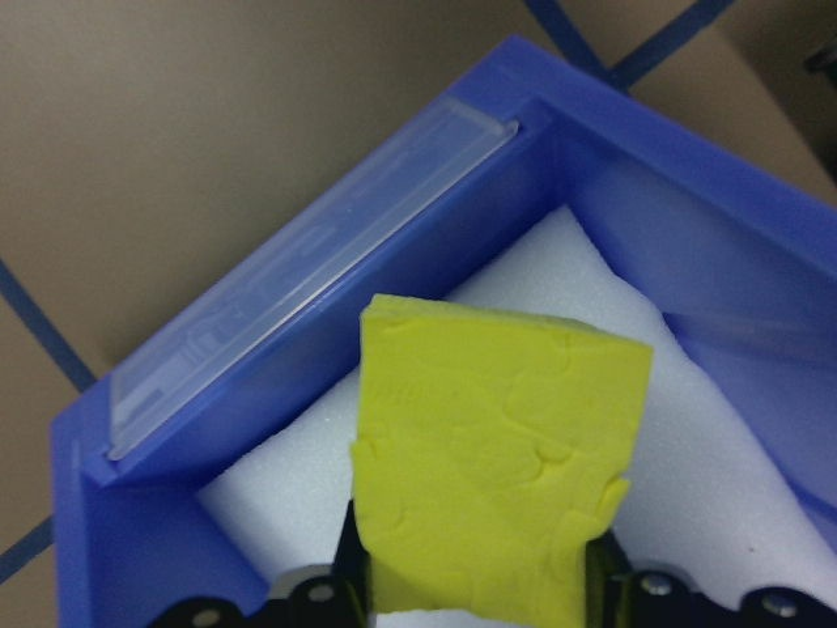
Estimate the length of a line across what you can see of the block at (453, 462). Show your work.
Real size ~ 5.5 cm
Edge pixels: (351, 450), (629, 483)
Size in pixels = sqrt((629 - 351)**2 + (483 - 450)**2) = 280 px
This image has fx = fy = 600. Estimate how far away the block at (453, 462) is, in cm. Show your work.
Depth = focal length * real size / size in pixels = 600 * 5.5 / 280 = 11.8 cm
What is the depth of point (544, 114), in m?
0.169
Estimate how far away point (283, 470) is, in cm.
21.8
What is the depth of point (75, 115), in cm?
24.1
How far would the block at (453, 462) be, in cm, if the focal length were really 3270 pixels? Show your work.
Depth = focal length * real size / size in pixels = 3270 * 5.5 / 280 = 64.2 cm
